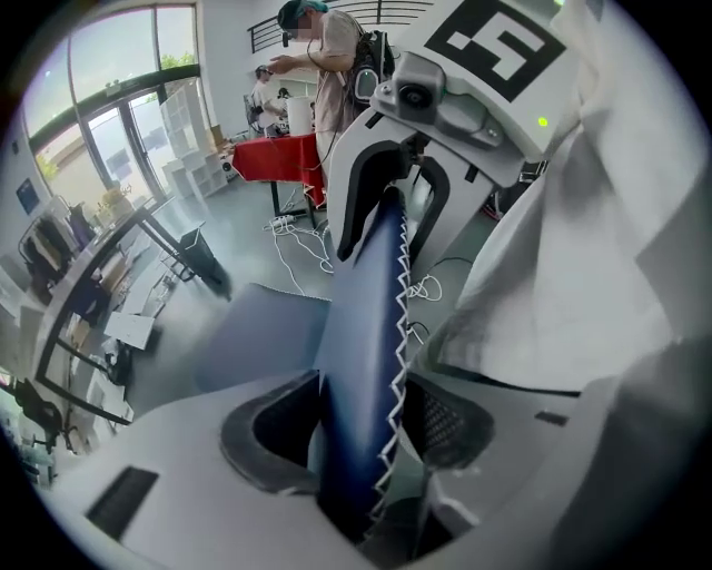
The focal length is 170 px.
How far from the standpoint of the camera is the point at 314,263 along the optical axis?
122.1 centimetres

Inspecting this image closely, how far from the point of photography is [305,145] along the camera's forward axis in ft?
2.61

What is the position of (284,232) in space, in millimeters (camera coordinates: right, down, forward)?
(-676, -486, 1413)

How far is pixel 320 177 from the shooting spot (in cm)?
97.6

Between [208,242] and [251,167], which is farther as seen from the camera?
[208,242]

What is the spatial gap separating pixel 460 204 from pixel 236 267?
4.940 feet

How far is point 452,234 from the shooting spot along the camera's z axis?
4.35 inches

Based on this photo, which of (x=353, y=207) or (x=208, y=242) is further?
(x=208, y=242)

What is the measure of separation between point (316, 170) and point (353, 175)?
3.545ft

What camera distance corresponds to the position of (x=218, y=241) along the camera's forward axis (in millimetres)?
1360

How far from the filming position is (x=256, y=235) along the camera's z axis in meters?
1.41

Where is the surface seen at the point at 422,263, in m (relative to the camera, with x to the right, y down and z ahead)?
(0.048, -0.017, 0.123)

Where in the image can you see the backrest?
(362,366)

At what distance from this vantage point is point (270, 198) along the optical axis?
6.061ft

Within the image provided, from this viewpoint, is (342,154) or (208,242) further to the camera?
(208,242)

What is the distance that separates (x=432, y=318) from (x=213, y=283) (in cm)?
161.0

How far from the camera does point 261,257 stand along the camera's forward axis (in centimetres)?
124.2

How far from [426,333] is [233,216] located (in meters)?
2.28
